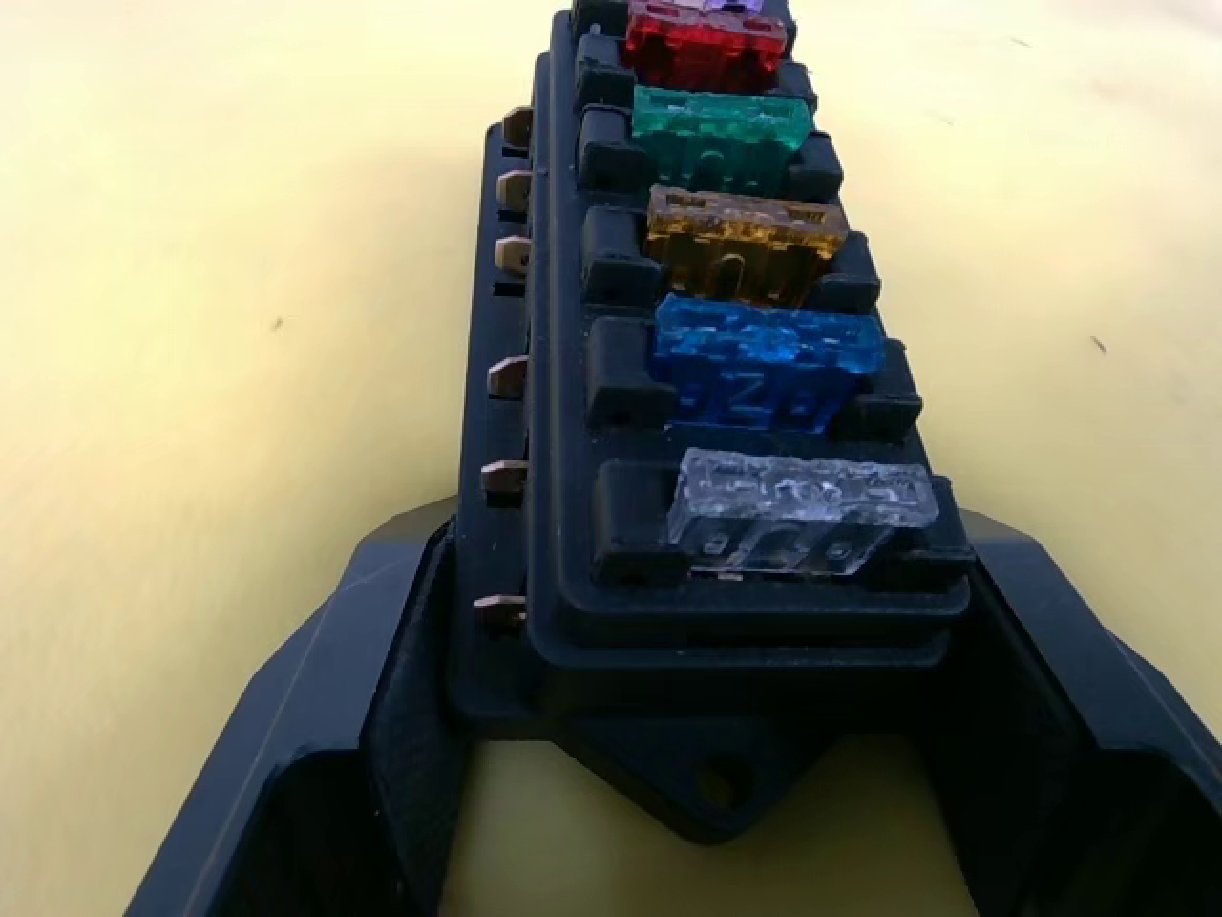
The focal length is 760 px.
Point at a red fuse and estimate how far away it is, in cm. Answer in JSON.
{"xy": [690, 48], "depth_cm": 10.3}
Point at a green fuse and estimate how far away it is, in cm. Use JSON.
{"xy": [707, 142], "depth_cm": 9.2}
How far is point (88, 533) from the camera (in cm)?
8.9
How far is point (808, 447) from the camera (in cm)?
7.8
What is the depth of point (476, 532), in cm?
7.7
